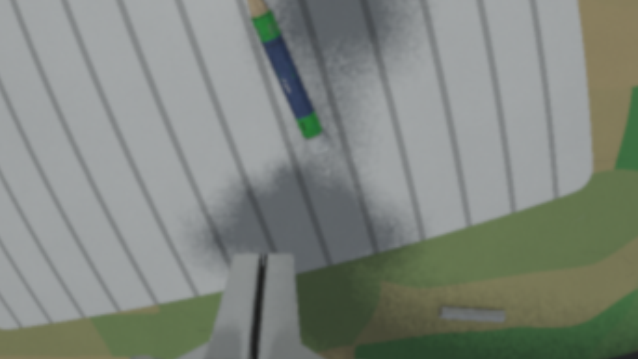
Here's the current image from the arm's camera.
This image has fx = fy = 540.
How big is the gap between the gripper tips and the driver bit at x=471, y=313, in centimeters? 17.7 centimeters
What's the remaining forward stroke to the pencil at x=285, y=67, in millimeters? 93 millimeters
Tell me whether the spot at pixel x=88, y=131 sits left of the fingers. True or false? true
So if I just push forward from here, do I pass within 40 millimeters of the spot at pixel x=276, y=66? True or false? true
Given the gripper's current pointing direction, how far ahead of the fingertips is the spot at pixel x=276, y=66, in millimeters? 93 millimeters
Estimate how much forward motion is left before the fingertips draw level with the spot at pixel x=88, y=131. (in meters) 0.100 meters
